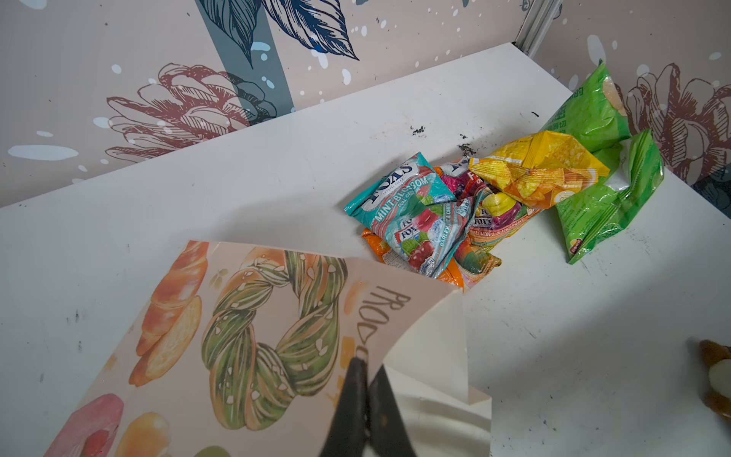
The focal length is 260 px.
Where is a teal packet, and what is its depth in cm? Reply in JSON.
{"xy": [409, 208], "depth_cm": 32.0}
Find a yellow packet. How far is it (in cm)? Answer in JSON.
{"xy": [541, 168], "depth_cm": 29.9}
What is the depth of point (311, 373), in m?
0.111
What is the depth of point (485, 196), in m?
0.328
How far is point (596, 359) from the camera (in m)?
0.299
